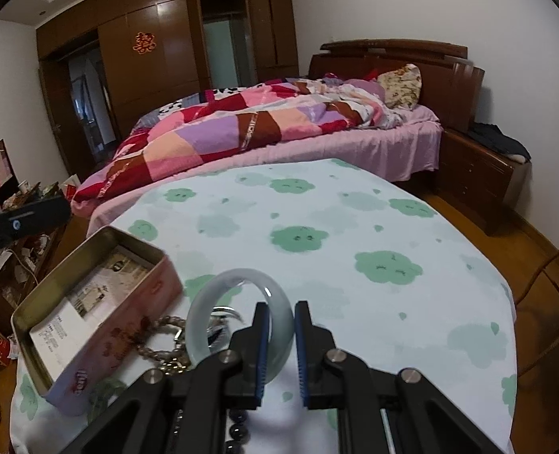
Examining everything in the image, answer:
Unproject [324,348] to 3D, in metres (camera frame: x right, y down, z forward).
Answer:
(0.017, 0.045, 0.083)

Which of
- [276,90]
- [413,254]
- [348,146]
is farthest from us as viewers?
[276,90]

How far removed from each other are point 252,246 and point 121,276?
6.92 inches

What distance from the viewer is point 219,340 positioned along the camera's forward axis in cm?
18.8

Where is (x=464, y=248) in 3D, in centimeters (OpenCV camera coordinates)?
(22.1, 2.1, 23.1)

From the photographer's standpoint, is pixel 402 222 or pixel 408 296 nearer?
pixel 408 296

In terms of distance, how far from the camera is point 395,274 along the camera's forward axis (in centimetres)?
22.6

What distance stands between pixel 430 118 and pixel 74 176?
3630 millimetres

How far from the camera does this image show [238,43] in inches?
115.39

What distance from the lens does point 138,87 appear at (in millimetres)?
2394

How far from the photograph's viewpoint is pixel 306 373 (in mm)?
70

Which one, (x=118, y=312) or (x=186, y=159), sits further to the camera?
(x=186, y=159)

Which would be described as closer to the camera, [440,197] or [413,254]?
[413,254]

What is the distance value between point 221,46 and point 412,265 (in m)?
4.27

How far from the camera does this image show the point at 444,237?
0.25 metres

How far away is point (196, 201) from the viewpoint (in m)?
0.38

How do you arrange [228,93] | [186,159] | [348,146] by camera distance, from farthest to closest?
[228,93] → [348,146] → [186,159]

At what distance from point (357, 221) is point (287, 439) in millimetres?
251

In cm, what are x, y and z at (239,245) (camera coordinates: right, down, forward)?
(-4.8, 2.2, 29.1)

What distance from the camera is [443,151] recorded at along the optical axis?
4.021ft

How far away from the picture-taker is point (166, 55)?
233.1cm

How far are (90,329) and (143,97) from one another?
3322 mm

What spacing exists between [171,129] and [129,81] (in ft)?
7.77
